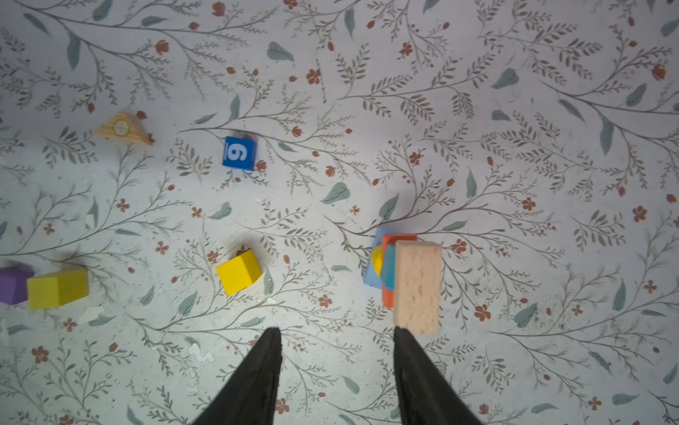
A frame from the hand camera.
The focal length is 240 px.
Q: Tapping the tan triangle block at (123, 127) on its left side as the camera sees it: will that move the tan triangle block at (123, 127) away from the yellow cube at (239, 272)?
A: No.
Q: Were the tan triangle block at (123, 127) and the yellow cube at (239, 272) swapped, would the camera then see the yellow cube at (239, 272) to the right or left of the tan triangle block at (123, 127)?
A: Left.
